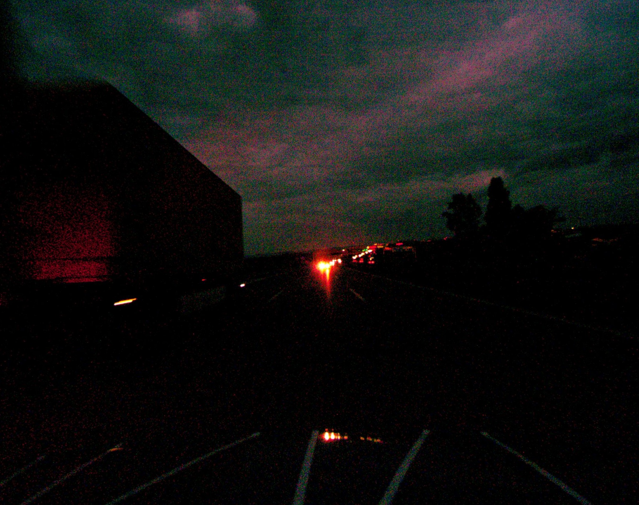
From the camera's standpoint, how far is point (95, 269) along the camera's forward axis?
175 inches

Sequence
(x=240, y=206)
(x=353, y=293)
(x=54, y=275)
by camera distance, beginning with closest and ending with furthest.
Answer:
(x=54, y=275)
(x=240, y=206)
(x=353, y=293)

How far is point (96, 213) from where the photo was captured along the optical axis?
176 inches

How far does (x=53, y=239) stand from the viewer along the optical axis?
4.47m

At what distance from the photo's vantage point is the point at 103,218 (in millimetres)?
4416

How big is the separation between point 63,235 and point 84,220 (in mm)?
401

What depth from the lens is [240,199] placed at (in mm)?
11580

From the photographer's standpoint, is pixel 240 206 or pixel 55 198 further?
pixel 240 206

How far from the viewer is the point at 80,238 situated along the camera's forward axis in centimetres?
448

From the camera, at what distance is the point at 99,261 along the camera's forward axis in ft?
14.5

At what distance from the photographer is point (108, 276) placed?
14.4ft

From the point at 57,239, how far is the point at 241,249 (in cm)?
712

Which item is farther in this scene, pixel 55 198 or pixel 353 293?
pixel 353 293

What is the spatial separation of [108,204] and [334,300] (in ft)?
34.8

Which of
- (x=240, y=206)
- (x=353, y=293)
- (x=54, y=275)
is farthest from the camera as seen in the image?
(x=353, y=293)

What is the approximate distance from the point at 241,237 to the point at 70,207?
7092 millimetres

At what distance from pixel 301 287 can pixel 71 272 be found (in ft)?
56.3

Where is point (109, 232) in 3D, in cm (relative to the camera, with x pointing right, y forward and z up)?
(-284, 441, 27)

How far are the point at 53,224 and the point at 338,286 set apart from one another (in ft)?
56.6

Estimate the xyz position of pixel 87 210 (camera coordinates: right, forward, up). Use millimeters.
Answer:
(-3169, 4464, 572)

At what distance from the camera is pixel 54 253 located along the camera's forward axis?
4463 mm

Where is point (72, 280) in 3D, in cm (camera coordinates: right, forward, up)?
(-336, 441, -38)
